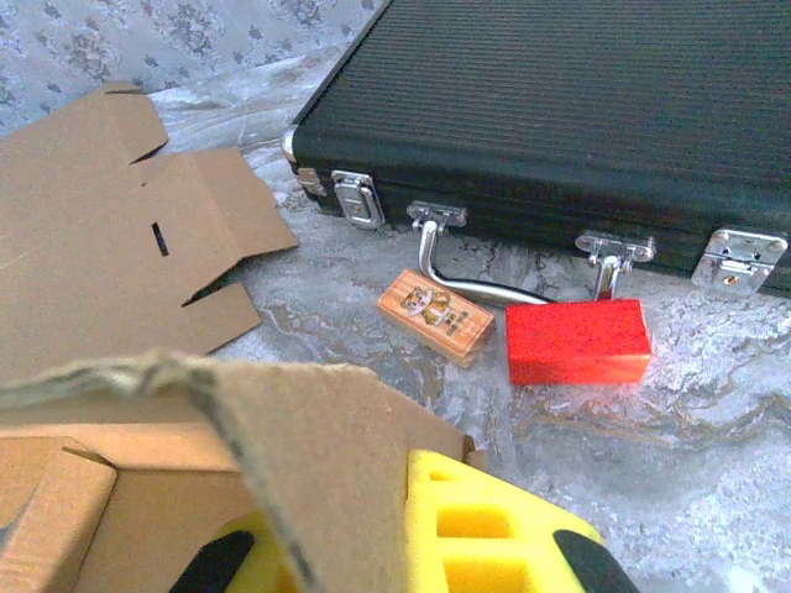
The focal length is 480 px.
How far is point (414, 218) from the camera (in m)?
0.281
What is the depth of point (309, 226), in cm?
33.1
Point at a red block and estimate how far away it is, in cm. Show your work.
Pixel: (595, 342)
Endpoints: (507, 346), (649, 340)
Span in the image = √((649 − 507)² + (346 − 340)²) = 142 px
Physical span ≈ 6.0 cm
Depth = focal length × physical span / span in the image = 480 × 6.0 / 142 = 20.3 cm
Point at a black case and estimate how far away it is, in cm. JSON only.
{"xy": [561, 117], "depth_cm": 24.0}
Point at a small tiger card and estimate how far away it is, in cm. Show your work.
Pixel: (443, 320)
Endpoints: (420, 340), (449, 292)
Span in the image = √((449 − 420)² + (340 − 292)²) = 56 px
Physical span ≈ 3.0 cm
Depth = focal length × physical span / span in the image = 480 × 3.0 / 56 = 25.7 cm
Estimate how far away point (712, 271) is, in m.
0.219
